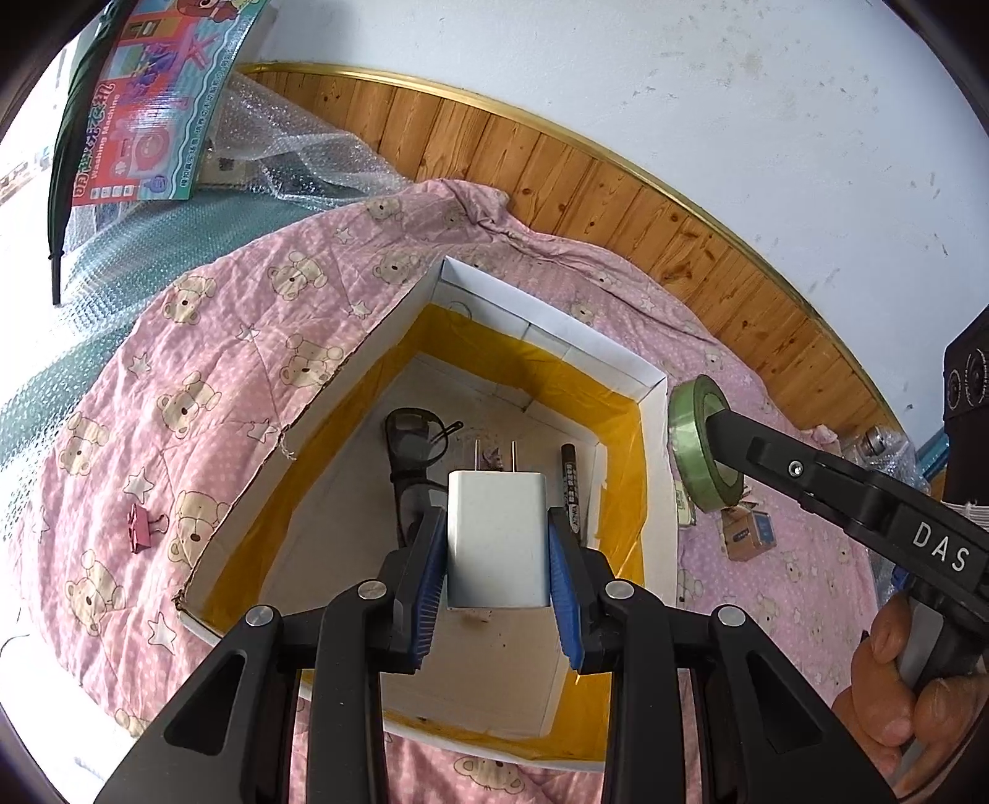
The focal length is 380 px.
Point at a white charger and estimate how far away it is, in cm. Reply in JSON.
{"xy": [497, 538], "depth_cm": 10.6}
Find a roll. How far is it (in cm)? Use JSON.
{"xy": [695, 446], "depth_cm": 10.3}
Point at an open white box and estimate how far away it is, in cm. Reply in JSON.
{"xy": [543, 337], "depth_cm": 32.4}
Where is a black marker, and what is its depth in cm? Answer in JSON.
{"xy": [571, 489], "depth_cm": 34.3}
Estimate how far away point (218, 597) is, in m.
0.130
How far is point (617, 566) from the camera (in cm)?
25.4
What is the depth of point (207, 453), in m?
0.231
